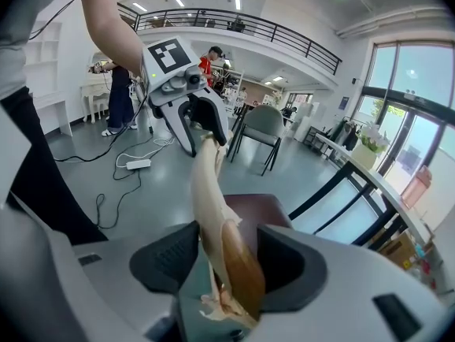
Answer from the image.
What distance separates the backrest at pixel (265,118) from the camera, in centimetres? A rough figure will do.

113 cm.

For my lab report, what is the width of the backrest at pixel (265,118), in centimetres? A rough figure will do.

28 cm.

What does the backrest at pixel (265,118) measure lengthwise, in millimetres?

405 mm.

